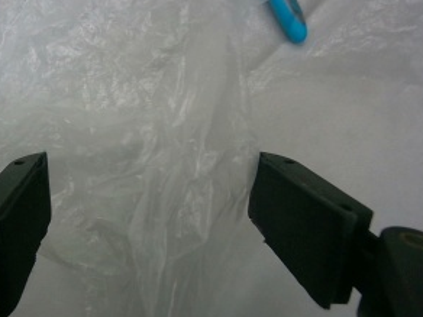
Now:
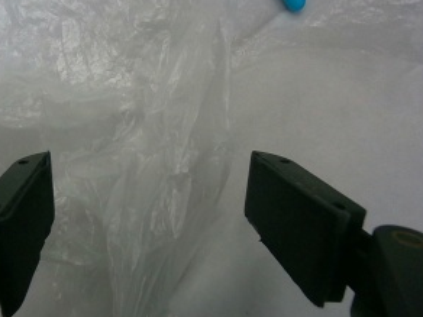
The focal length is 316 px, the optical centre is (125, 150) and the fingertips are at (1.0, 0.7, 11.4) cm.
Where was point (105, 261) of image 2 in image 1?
[133, 272]
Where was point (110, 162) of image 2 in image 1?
[135, 181]
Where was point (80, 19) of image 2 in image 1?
[101, 52]
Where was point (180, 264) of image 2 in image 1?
[211, 270]
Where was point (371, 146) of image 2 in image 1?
[380, 167]
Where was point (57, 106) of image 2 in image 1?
[81, 133]
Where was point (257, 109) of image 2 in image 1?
[267, 135]
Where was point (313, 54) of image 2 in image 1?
[317, 81]
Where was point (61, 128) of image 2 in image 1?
[86, 153]
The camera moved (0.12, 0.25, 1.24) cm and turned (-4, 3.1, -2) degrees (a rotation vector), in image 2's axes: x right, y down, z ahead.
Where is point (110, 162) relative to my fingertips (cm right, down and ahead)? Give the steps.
Match in image 1: (135, 181)
Lens distortion: small
Without the rotation = (135, 181) rotated by (4, -3.1, 2) degrees = (117, 159)
Parallax in x = 117 - 110 = 7 px, too small to triangulate
Depth by eye: about 13.1 cm
Right of the camera = (x - centre x) * depth / focal length = (110 - 125) * 13.1 / 316 = -0.6 cm
Down from the camera = (y - centre y) * depth / focal length = (162 - 150) * 13.1 / 316 = 0.5 cm
From the fingertips = (right, down, depth) - fingertips = (-0.6, 0.5, 13.1) - (1.0, 0.7, 11.4) = (-1.6, -0.2, 1.7) cm
If I closed now, would that point be between the fingertips? no
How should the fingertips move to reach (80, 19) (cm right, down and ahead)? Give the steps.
Match in image 1: (101, 52)
Lens distortion: small
Without the rotation = (101, 52) rotated by (4, -3.1, 2) degrees = (87, 26)
Parallax in x = 87 - 80 = 7 px, too small to triangulate
Depth by eye: about 14.7 cm
Right of the camera = (x - centre x) * depth / focal length = (80 - 125) * 14.7 / 316 = -2.1 cm
Down from the camera = (y - centre y) * depth / focal length = (19 - 150) * 14.7 / 316 = -6.1 cm
From the fingertips = (right, down, depth) - fingertips = (-2.1, -6.1, 14.7) - (1.0, 0.7, 11.4) = (-3.1, -6.8, 3.3) cm
If I closed now, would that point be between the fingertips? no
